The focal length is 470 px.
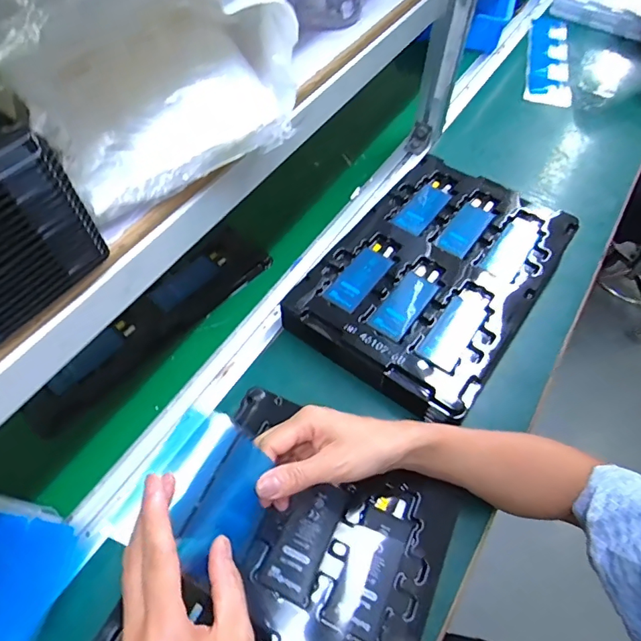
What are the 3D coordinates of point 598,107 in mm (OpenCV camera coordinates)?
(475, -364, 802)

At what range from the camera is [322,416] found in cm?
37.1

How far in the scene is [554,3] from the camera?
3.159 ft

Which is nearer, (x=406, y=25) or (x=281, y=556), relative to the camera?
(x=281, y=556)

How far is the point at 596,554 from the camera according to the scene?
38.2 centimetres

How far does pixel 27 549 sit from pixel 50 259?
0.891ft

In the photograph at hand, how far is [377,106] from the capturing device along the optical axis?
0.706 m

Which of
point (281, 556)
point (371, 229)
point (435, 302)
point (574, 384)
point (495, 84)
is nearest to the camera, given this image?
point (281, 556)

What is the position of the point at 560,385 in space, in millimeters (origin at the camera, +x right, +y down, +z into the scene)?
(738, 199, 1441)

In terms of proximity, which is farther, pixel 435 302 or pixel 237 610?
pixel 435 302

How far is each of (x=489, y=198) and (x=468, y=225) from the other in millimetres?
56

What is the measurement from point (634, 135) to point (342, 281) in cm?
57.8

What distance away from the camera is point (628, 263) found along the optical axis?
4.479ft

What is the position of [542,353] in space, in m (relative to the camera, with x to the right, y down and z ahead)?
(0.276, 0.040, 0.584)

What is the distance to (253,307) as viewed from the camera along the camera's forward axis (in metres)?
0.590

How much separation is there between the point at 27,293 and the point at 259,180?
23.5 centimetres

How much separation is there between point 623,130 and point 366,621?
0.810 m

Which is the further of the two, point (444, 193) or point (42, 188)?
point (444, 193)

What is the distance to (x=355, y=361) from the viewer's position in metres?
0.511

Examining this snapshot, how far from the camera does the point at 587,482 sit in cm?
42.5

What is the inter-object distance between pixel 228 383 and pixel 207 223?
0.634 feet

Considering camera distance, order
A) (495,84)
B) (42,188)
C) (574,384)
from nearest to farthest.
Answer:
(42,188), (495,84), (574,384)

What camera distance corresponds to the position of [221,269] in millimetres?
619
